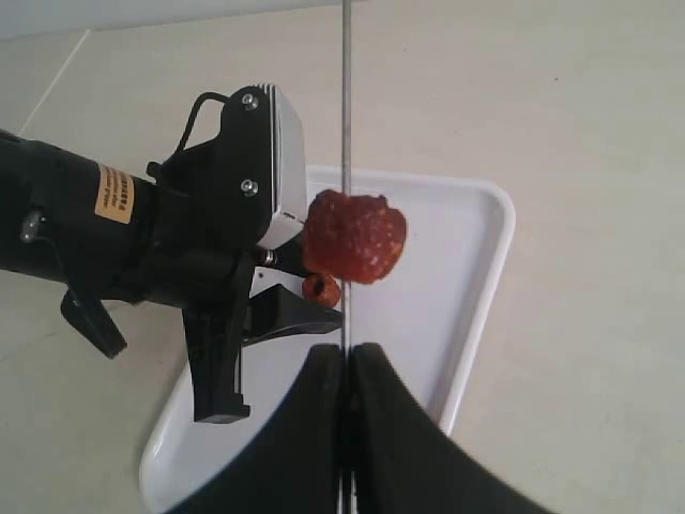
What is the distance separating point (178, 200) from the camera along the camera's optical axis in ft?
0.738

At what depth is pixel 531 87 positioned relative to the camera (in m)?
0.357

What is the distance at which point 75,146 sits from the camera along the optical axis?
64.6 cm

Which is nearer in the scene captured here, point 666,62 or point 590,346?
point 590,346

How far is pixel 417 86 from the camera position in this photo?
41.0 cm

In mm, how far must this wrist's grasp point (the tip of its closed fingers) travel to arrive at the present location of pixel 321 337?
227

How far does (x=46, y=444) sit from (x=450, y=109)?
412 millimetres

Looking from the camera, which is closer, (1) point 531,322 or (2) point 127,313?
(1) point 531,322

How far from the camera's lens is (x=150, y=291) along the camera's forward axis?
22.6 cm

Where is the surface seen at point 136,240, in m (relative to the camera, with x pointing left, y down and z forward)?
(0.083, 0.002, 0.215)

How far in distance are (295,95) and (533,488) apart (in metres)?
0.362

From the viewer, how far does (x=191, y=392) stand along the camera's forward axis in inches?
14.70

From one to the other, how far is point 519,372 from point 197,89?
17.57 inches

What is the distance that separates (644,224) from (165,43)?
22.84 inches

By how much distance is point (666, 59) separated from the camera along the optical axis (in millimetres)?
319

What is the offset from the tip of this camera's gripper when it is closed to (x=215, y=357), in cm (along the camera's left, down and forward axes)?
(5.5, 1.8, 10.6)

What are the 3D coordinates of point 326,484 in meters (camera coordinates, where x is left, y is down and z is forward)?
(0.002, 0.031, 0.067)

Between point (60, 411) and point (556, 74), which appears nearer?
point (556, 74)

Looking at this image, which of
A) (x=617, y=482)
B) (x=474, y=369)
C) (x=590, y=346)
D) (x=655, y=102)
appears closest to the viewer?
(x=617, y=482)

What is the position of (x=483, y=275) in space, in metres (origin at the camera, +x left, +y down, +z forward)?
(-0.083, 0.023, 0.307)

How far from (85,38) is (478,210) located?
0.713m

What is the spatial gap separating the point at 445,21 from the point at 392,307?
246 millimetres

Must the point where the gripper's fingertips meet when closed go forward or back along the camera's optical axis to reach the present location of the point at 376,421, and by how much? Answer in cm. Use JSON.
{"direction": "back", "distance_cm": 3.6}

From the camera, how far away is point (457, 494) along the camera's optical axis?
6.4 cm

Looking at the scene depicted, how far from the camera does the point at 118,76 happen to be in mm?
677

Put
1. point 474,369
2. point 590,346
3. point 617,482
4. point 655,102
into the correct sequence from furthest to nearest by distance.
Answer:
point 655,102, point 474,369, point 590,346, point 617,482

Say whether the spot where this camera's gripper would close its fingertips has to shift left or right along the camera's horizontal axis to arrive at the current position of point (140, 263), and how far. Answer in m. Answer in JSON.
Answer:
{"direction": "left", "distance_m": 0.084}
